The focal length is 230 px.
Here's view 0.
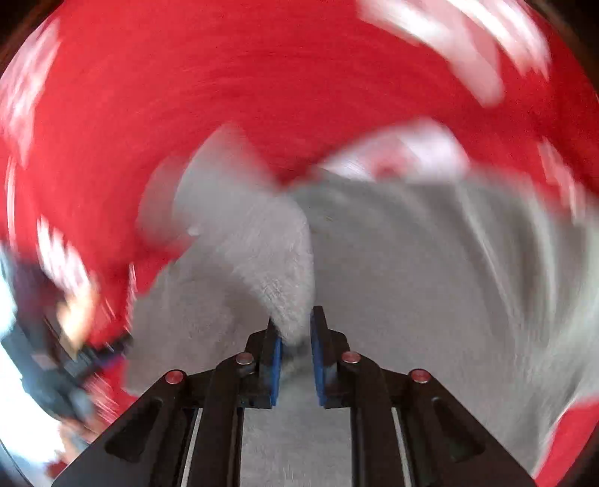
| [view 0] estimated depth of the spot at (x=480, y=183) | 13.4 cm |
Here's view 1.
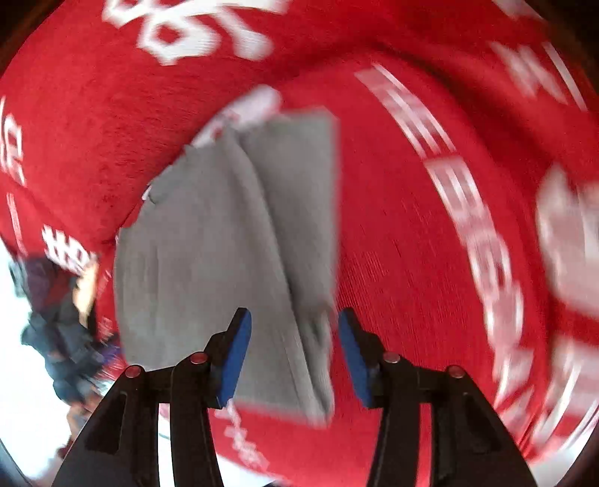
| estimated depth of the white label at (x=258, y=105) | 22.4 cm |
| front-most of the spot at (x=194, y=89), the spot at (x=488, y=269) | the spot at (x=488, y=269) |
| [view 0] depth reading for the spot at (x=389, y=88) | 12.7 cm |
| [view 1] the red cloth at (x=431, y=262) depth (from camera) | 13.2 cm |
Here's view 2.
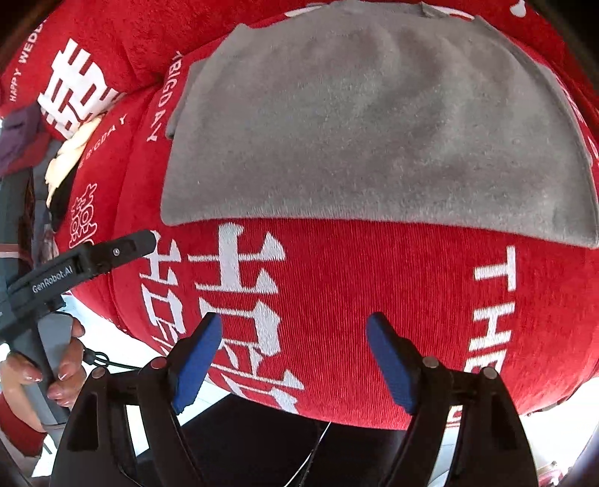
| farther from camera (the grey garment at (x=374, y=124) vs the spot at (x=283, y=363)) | the spot at (x=283, y=363) |
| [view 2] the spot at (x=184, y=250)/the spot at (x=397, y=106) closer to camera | the spot at (x=397, y=106) |
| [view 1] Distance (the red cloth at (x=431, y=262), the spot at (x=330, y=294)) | 7.3 cm |
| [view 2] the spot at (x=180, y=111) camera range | 19.8 cm |
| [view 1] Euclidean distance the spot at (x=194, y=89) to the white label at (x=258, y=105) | 7.8 cm |
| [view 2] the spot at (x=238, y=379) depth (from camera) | 20.5 cm |
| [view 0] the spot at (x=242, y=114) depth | 14.9 cm |
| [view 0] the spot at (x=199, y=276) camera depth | 24.7 cm |
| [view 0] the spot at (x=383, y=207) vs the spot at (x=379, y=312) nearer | the spot at (x=379, y=312) |
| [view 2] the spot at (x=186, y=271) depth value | 20.4 cm |
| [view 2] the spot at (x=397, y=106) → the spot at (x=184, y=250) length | 22.1 cm |
